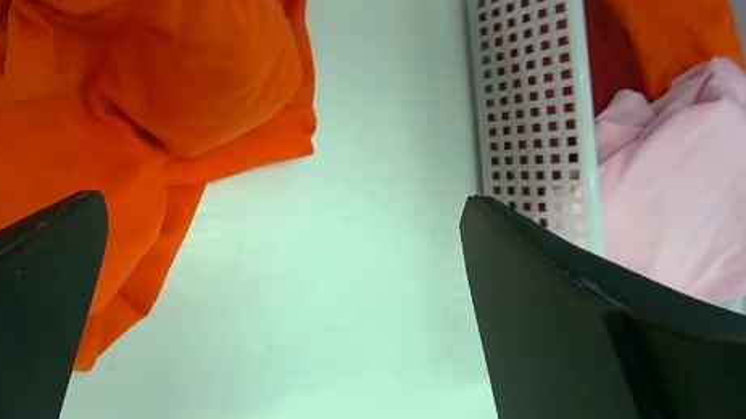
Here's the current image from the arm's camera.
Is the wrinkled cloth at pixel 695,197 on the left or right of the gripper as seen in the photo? From what I can see, right.
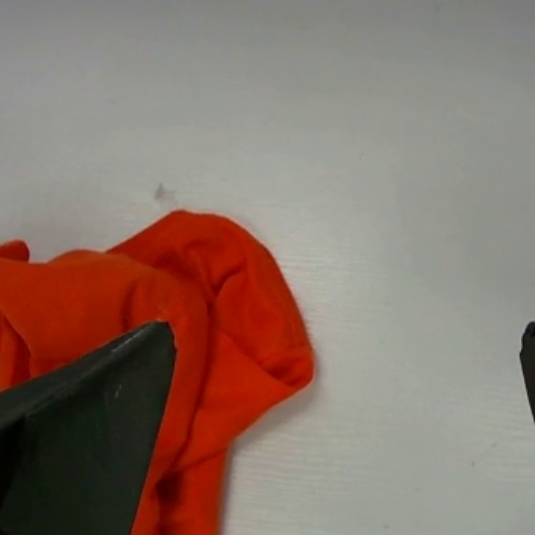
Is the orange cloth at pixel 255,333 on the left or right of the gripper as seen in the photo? From what I can see, left.
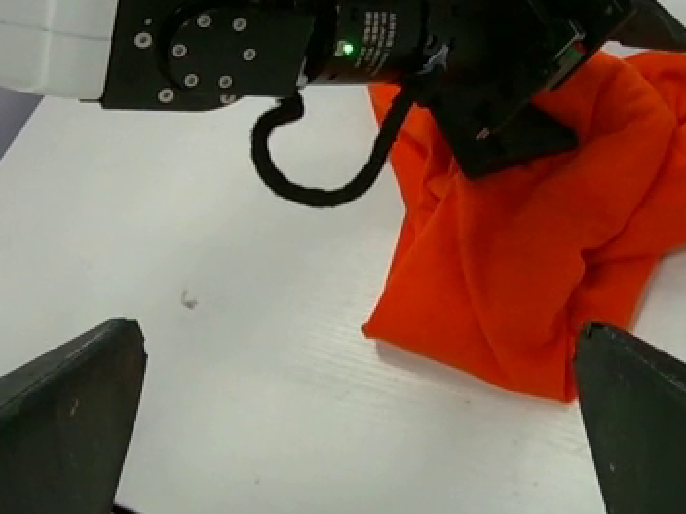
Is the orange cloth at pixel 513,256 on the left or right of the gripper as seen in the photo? From what I can see, right.
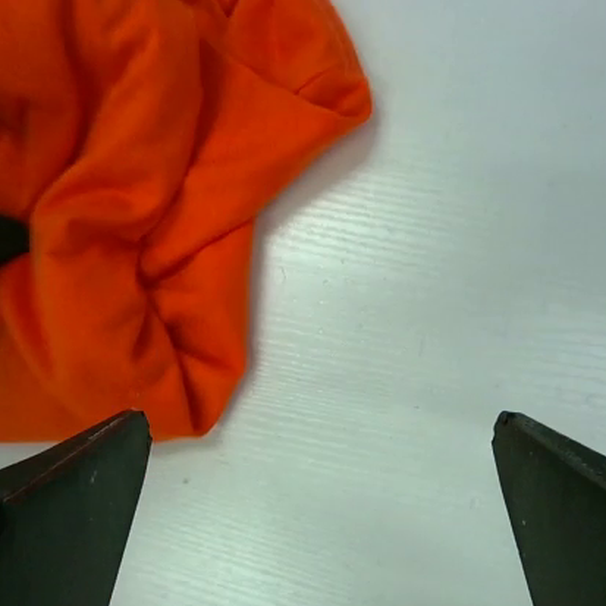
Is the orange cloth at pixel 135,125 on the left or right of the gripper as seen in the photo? From what I can see, left.
